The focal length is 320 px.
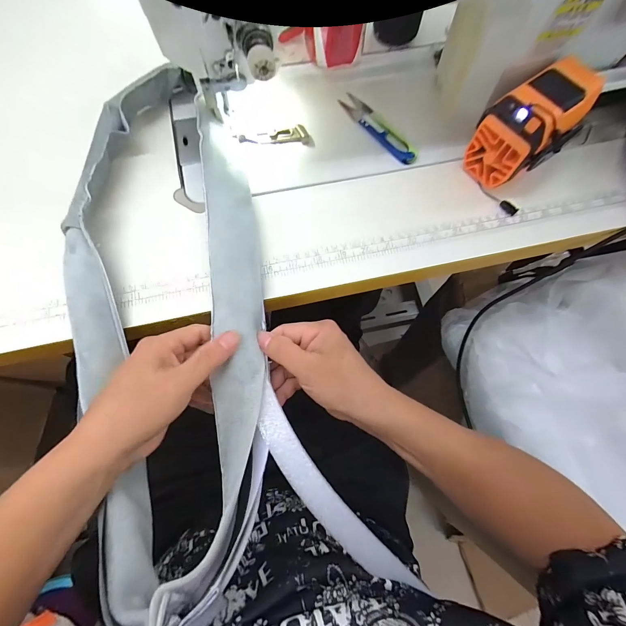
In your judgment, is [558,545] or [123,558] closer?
[123,558]

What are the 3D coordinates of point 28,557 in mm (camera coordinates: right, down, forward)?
(-169, 145, 190)

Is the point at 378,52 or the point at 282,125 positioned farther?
the point at 378,52

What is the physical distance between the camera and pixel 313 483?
0.765ft

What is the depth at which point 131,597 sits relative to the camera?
200mm

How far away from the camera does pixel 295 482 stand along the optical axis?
0.768 feet

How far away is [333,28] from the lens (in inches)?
14.30

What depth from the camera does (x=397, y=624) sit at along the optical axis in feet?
0.683

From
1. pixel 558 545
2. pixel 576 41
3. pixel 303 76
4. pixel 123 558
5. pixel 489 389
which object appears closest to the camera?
pixel 123 558

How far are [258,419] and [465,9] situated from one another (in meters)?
0.440

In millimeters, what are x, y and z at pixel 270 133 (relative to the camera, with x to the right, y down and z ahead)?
(-48, -204, 363)

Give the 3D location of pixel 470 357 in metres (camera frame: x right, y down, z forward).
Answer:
(0.227, 0.064, 0.460)

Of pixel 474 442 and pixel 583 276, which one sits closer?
pixel 474 442

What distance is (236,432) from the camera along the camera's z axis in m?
0.252

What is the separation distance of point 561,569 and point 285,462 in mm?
216

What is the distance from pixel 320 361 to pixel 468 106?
0.331 m

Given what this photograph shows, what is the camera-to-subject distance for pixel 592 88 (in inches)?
11.20

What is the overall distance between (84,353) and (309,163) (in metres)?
0.298

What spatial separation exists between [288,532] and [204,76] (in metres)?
0.412

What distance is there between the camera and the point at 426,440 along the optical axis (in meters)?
0.261

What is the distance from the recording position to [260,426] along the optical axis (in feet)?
0.800

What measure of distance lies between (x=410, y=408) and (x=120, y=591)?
23.3 centimetres

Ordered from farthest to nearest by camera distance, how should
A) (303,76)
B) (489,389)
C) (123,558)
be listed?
(489,389) → (303,76) → (123,558)
